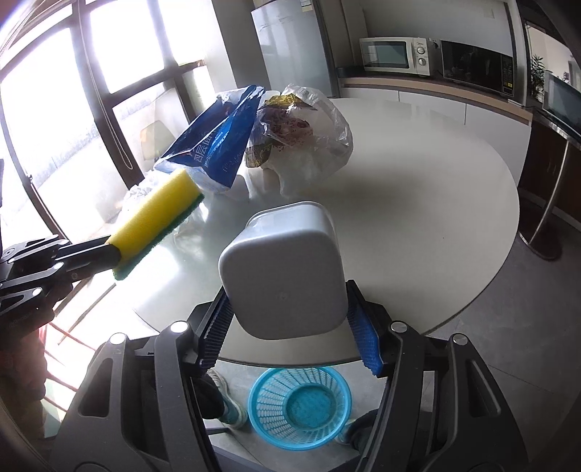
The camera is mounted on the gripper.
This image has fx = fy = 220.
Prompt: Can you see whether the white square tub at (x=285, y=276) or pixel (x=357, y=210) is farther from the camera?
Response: Pixel (x=357, y=210) is further.

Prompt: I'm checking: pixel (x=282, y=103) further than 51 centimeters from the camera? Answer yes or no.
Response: No.

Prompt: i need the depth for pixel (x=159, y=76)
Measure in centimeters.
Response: 128 centimeters or so.

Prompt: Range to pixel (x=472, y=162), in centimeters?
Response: It's roughly 24 centimeters from the lens.

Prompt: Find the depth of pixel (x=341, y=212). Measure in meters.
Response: 0.22 meters from the camera.

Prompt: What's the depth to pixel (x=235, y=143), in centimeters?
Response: 23 centimeters from the camera.

